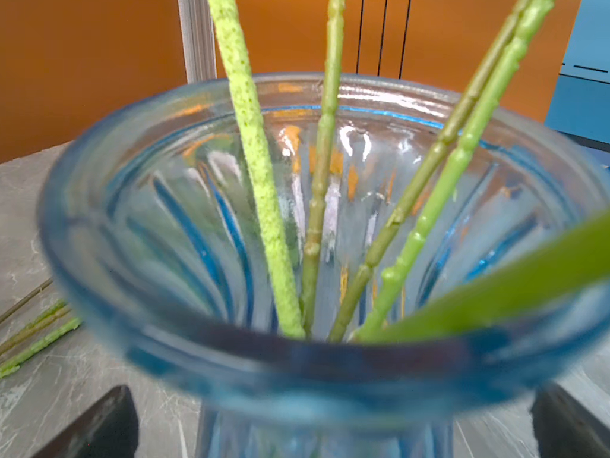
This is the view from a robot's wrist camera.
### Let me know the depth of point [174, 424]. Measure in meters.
approx. 0.274 m

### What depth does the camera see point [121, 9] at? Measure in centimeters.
approx. 63.8 cm

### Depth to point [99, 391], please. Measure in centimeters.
approx. 29.3 cm

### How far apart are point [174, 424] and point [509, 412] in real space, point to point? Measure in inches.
approx. 8.7 in

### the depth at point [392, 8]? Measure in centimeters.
approx. 52.4 cm

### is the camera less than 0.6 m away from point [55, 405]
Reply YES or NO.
YES

